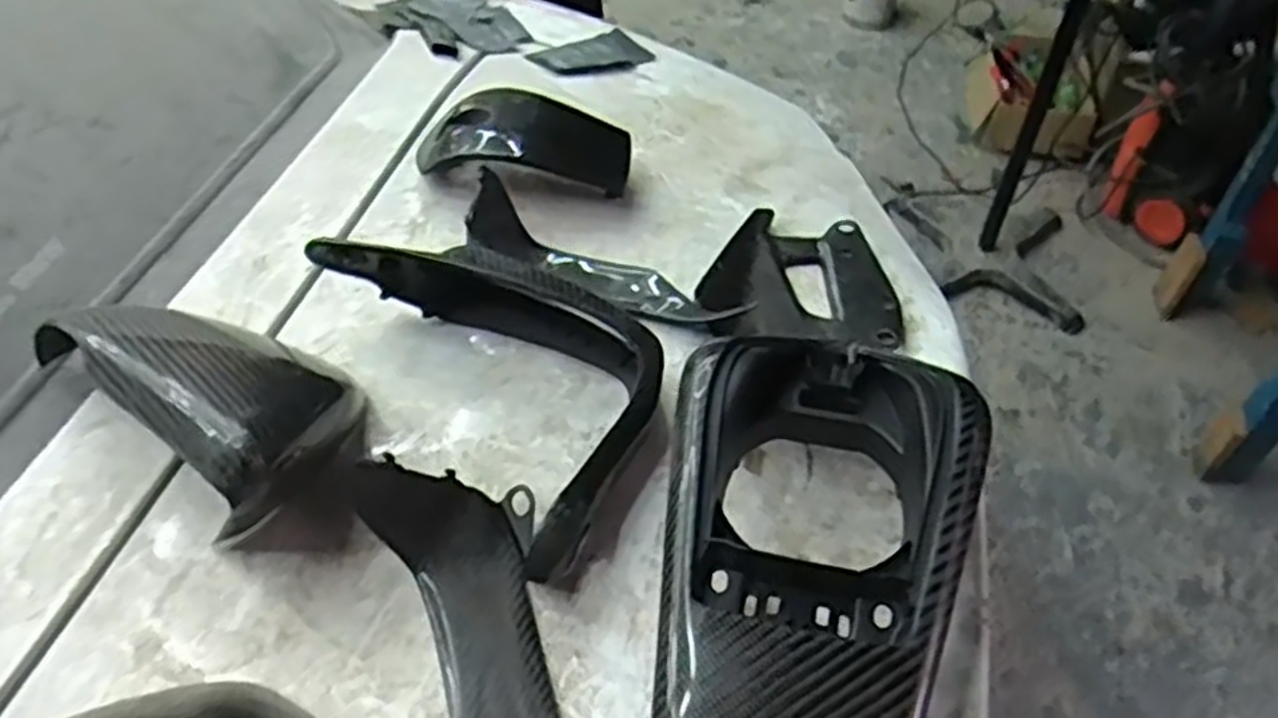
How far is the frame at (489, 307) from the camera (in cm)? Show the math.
Edge pixels: (312, 239), (547, 582)
Physical span ~ 26.8 cm
Apparent span = sqrt((547 - 312)**2 + (582 - 239)**2) = 416 px
Focal length ~ 890 px
Depth = focal length * physical span / apparent span = 890 * 26.8 / 416 = 57.3 cm
